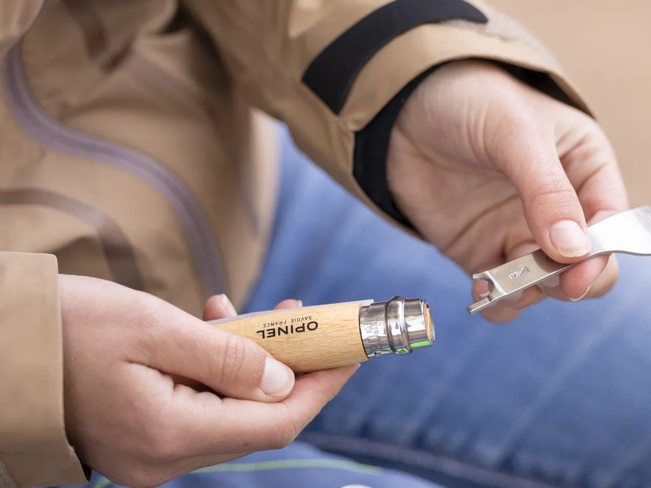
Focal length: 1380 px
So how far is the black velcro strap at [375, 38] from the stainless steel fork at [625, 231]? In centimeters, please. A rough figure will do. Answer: 13 cm
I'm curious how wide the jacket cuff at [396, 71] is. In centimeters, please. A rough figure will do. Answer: 10 cm
